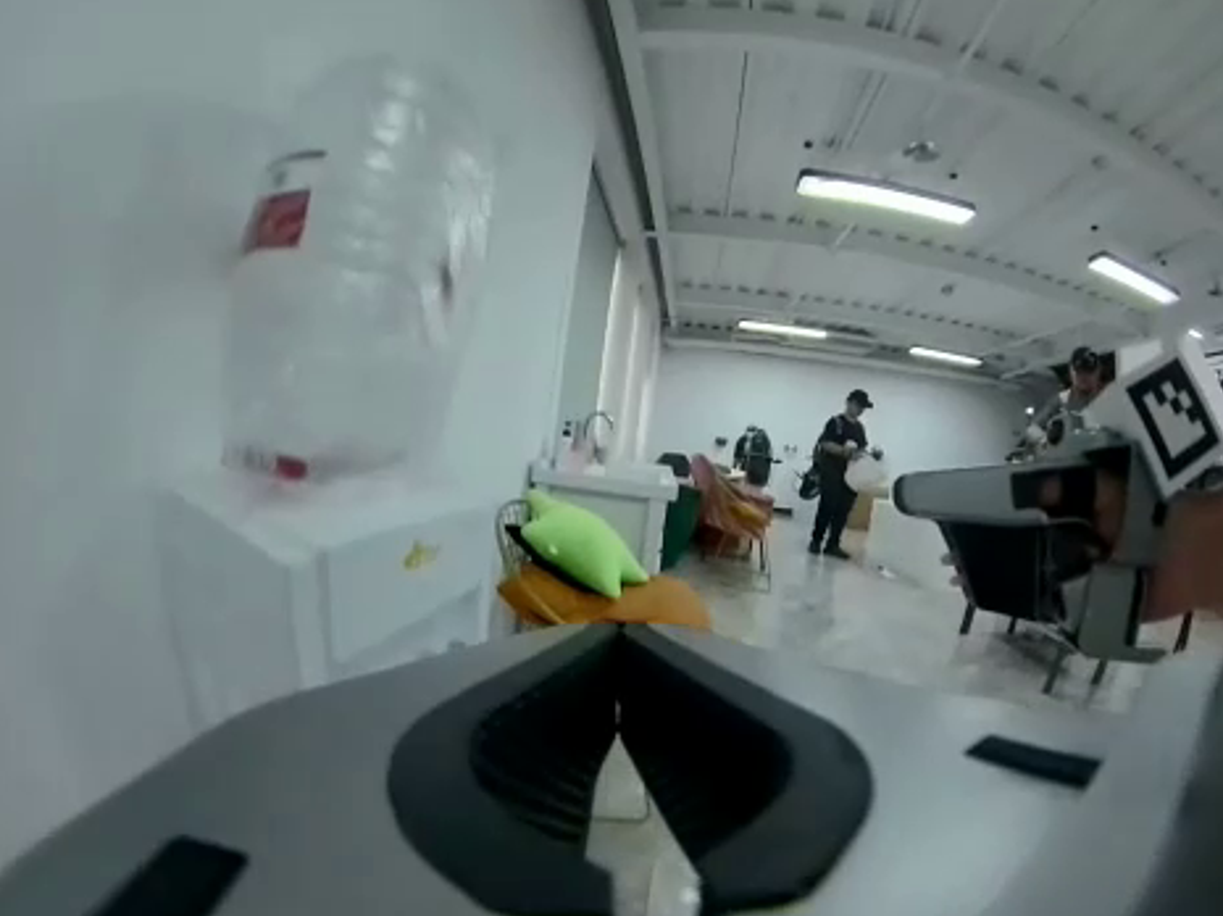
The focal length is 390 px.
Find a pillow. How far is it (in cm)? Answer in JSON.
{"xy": [566, 535], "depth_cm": 91.7}
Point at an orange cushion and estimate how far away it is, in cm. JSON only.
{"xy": [537, 596], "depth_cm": 82.0}
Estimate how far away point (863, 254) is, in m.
2.91
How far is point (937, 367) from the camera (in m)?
4.56
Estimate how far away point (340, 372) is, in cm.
31.9
